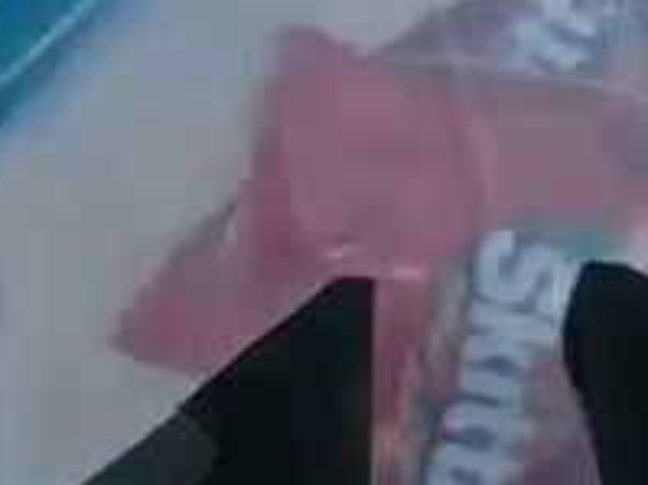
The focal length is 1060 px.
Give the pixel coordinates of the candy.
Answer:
(473, 382)

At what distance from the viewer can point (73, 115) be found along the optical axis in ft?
0.668

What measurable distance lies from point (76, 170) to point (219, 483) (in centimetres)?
14.2

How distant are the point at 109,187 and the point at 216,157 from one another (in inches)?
0.84

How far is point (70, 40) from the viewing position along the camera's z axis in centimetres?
21.0

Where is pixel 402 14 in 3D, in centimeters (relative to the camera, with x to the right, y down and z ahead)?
(1.4, -4.1, 18.8)

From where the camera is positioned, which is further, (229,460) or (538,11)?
(538,11)

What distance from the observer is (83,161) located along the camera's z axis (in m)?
0.200

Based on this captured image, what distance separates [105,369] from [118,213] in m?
0.028

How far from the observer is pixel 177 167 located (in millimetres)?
193

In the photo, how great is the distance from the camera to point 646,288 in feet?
0.331

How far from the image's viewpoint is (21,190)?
20.2 centimetres

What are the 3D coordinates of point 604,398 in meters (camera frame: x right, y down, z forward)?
(0.026, 0.014, 0.099)

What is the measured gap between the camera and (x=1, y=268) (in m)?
0.199

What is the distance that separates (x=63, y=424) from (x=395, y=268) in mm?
64

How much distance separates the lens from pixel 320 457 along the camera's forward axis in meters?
0.073
